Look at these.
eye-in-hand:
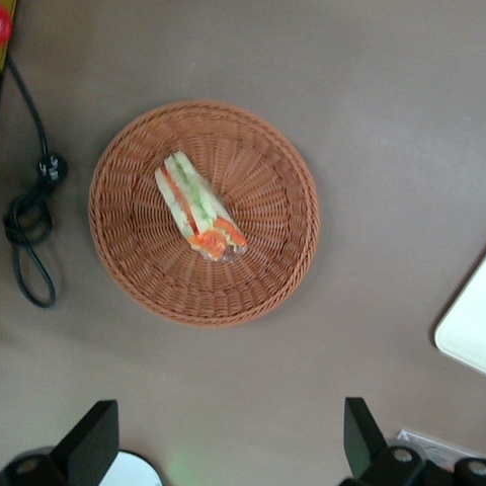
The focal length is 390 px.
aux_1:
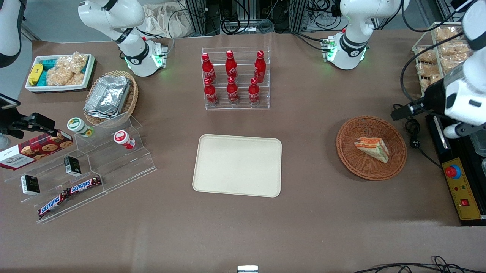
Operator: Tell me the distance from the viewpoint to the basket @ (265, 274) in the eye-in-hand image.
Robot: It's about 55.5 cm away.
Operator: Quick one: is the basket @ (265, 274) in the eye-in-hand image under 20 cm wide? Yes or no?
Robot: No.
